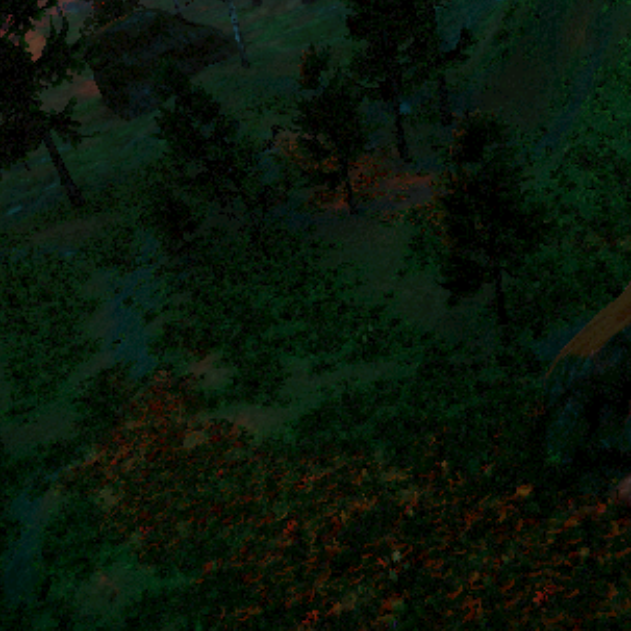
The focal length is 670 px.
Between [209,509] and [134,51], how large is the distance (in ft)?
116

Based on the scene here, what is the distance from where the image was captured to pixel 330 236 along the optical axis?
2719cm

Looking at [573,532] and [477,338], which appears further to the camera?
[477,338]

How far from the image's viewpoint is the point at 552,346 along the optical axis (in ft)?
55.8

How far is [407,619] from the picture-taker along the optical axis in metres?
10.2

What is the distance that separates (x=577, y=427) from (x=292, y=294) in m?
13.6

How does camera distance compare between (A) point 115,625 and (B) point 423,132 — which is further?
(B) point 423,132

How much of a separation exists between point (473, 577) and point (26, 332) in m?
24.8

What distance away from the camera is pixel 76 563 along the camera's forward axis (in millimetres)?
15138

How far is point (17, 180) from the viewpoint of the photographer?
41.9 meters

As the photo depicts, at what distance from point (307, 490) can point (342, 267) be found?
11.4 meters

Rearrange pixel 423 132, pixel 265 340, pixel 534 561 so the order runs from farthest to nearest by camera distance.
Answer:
pixel 423 132 > pixel 265 340 > pixel 534 561

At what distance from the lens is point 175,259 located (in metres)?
29.5

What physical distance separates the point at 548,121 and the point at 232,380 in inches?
714

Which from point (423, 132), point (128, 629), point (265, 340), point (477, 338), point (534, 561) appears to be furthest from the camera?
point (423, 132)

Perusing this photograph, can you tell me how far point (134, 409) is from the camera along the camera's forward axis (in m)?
22.0

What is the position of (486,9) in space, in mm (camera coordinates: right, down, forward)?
(9081, -15531, 37461)

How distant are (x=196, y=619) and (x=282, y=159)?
80.7ft

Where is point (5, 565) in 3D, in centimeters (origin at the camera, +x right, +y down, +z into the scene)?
(-786, 642, 1675)

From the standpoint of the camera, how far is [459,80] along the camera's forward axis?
35.4 meters

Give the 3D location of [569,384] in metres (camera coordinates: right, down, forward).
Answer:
(5.05, 1.39, 12.82)

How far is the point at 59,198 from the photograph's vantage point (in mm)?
38058

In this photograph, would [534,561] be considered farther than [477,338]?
No
